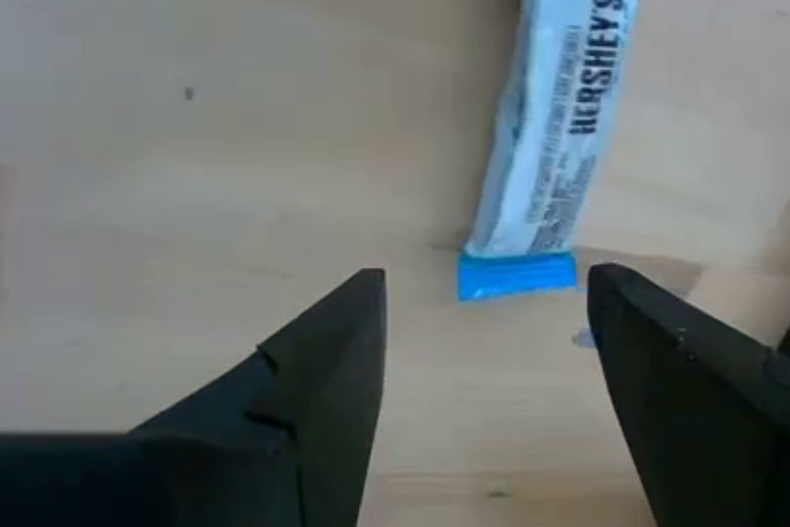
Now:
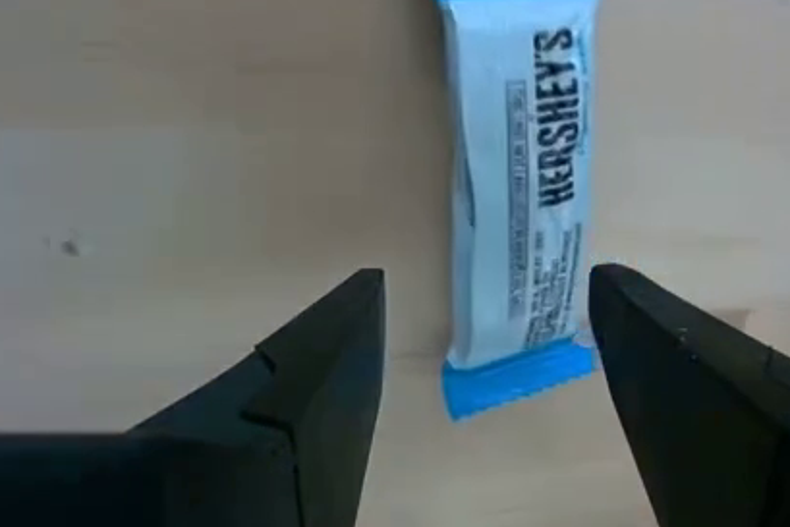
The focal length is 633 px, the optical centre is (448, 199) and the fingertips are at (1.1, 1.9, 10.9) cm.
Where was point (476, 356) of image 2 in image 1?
[491, 247]
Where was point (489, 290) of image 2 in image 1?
[516, 194]
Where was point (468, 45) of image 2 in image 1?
out of view
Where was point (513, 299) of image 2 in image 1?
[532, 205]
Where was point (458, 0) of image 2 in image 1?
out of view
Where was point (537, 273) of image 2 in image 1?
[555, 188]
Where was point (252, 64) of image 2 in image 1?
out of view
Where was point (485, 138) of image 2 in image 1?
[542, 66]
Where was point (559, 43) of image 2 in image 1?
[611, 4]
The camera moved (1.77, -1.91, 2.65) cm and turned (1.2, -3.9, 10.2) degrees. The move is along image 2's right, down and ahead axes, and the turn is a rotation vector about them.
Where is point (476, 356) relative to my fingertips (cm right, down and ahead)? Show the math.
In image 1: (491, 247)
Lens distortion: small
Corrected for the turn = (491, 247) rotated by (-1.2, 3.9, -10.2) degrees = (544, 248)
Parallax in y = 248 − 356 = -108 px
Pixels from centre = 248 − 199 = 49 px
Depth = (focal length × move down − pixels from centre × move ahead) ÷ parallax = (633 × (-1.91) − 49 × 2.65) ÷ (-108) = (-1209.03 − 129.85) ÷ (-108) = -1338.88 ÷ (-108) = 12.4 cm
Right of the camera = (x − centre x) × depth ÷ focal length = (476 − 448) × 12.4 ÷ 633 = 0.5 cm
Down from the camera = (y − centre y) × depth ÷ focal length = (356 − 199) × 12.4 ÷ 633 = 3.1 cm
From the fingertips = (right, down, depth) − fingertips = (0.5, 3.1, 12.4) − (1.1, 1.9, 10.9) = (-0.6, 1.2, 1.5) cm
Is that point where the fingertips would close? maybe
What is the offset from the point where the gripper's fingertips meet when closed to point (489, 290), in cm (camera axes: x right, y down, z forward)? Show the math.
In image 1: (516, 194)
Lens distortion: small
Corrected for the turn = (516, 194) rotated by (-1.2, 3.9, -10.2) degrees = (559, 191)
Parallax in y = 191 − 290 = -99 px
Pixels from centre = 191 − 199 = -8 px
Depth = (focal length × move down − pixels from centre × move ahead) ÷ parallax = (633 × (-1.91) − (-8) × 2.65) ÷ (-99) = (-1209.03 − (-21.2)) ÷ (-99) = -1187.83 ÷ (-99) = 12.0 cm
Right of the camera = (x − centre x) × depth ÷ focal length = (489 − 448) × 12.0 ÷ 633 = 0.8 cm
Down from the camera = (y − centre y) × depth ÷ focal length = (290 − 199) × 12.0 ÷ 633 = 1.7 cm
From the fingertips = (right, down, depth) − fingertips = (0.8, 1.7, 12.0) − (1.1, 1.9, 10.9) = (-0.3, -0.2, 1.1) cm
Is that point where the fingertips would close? maybe
